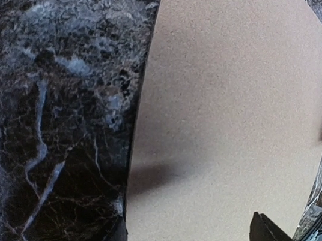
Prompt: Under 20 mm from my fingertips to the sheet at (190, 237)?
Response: Nope.

